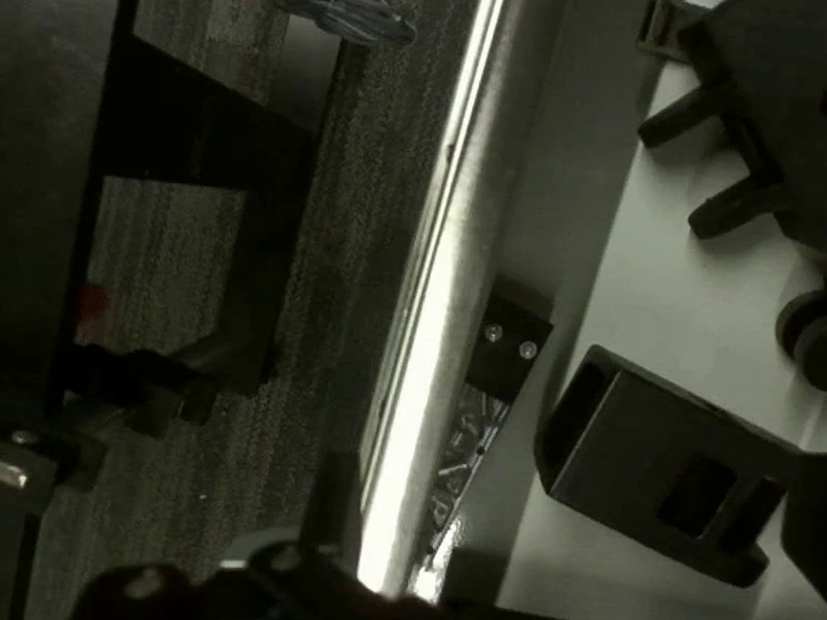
Compute the real length of the black block at (x=657, y=464).
1: 0.07m
2: 0.12m
3: 0.04m
4: 0.20m
1

How far should the jaws open to grab the black block at (x=657, y=464)?
1: 0.01m
2: 0.02m
3: 0.05m
3

